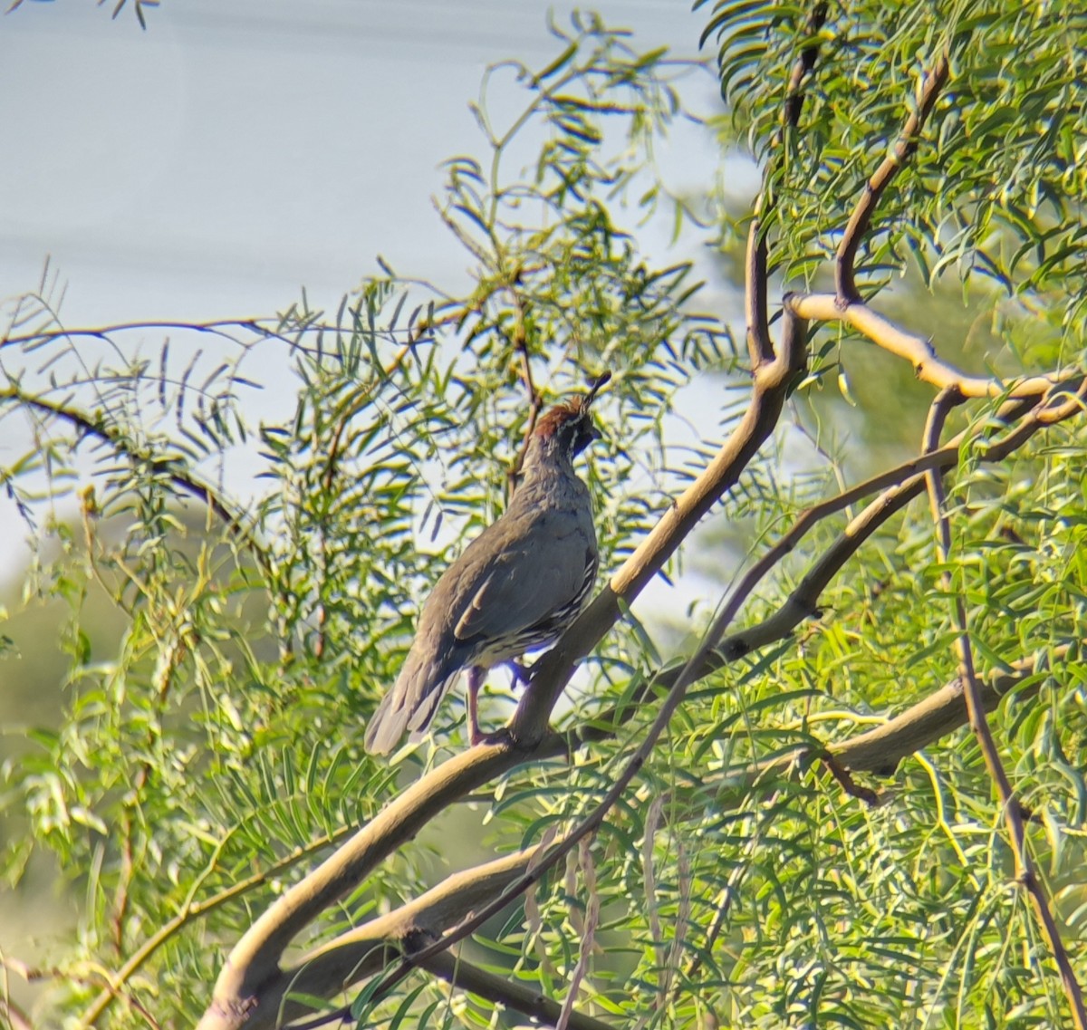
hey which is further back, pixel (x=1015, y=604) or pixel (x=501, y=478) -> Pixel (x=501, y=478).
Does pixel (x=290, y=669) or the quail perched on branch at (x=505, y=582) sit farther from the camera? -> The quail perched on branch at (x=505, y=582).
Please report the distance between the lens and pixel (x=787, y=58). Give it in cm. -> 82.3 centimetres.
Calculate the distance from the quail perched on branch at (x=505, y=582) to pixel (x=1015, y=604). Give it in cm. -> 47.7 centimetres.
